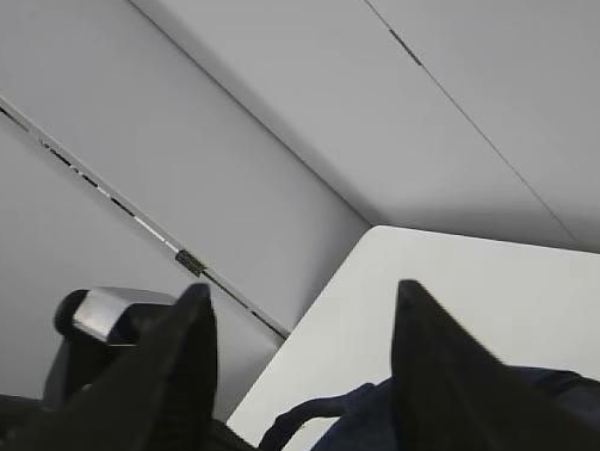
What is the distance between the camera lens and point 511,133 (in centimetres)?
54.4

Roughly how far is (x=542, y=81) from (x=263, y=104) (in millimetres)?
474

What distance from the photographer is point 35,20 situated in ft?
2.529

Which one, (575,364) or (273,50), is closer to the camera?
(575,364)

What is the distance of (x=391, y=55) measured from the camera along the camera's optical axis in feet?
1.866

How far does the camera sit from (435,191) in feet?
2.439

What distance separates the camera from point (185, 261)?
2.737 feet

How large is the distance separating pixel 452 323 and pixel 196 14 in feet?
2.421

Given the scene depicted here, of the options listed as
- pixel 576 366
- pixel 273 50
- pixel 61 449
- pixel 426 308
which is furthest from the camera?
pixel 273 50

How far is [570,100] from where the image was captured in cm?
45.8

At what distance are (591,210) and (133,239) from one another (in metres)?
0.566

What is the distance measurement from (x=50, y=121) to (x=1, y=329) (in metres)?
0.279

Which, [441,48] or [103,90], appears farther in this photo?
[103,90]

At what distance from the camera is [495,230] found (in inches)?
28.58

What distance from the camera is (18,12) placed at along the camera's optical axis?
762mm

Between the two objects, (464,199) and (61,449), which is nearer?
(61,449)

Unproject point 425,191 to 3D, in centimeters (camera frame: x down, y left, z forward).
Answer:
(-4.5, -16.4, 76.3)

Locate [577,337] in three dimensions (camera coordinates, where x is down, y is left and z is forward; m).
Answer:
(0.092, -0.230, 0.492)

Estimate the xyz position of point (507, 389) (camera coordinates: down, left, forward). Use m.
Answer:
(0.022, -0.028, 0.080)

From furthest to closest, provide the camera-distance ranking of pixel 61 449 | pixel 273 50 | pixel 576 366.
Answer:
1. pixel 273 50
2. pixel 576 366
3. pixel 61 449

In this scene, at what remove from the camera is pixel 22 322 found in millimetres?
784

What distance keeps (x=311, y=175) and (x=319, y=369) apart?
0.322m

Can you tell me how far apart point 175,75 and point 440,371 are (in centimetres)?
83.9
